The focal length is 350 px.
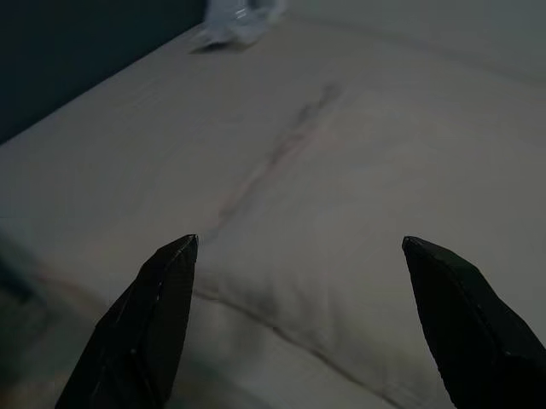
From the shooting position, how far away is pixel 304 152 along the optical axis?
39.9 cm

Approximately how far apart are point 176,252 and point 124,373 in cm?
3.3

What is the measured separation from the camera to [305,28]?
85.1cm

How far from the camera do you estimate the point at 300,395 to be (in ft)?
1.042

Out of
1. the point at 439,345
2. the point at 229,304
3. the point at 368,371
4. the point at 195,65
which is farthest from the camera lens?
the point at 195,65

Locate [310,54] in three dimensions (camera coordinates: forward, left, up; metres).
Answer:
(0.783, -0.087, 0.333)

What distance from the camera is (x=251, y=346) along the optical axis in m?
0.344

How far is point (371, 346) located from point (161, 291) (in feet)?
0.823

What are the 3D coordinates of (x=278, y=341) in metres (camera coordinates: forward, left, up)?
(0.344, -0.006, -0.138)

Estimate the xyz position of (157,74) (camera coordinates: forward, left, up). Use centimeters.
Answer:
(76.8, 25.5, 28.1)

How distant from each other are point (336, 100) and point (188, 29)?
0.580 meters

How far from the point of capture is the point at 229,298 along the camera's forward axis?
0.342 metres

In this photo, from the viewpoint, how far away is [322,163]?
14.62 inches

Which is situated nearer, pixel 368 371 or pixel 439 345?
pixel 439 345

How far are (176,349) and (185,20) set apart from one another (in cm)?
92.7

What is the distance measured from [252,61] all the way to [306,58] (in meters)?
0.120

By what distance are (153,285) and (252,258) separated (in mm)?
243

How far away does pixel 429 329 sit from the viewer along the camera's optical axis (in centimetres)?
9.3

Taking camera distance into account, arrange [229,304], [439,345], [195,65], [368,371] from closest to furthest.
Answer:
[439,345] < [368,371] < [229,304] < [195,65]

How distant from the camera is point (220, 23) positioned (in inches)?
31.98

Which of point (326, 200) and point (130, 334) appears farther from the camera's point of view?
point (326, 200)

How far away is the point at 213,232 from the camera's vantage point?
0.444 m
